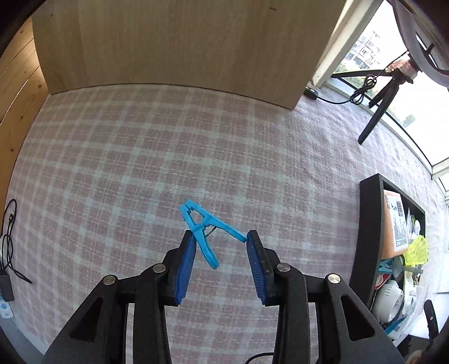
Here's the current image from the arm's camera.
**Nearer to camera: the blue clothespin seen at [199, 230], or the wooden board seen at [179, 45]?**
blue clothespin

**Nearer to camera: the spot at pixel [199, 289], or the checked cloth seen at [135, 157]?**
spot at pixel [199, 289]

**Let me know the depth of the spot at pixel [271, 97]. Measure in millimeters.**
228

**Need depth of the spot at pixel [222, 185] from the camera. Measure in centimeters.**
19.2

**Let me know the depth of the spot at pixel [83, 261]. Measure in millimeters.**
147

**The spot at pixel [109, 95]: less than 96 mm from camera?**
No.

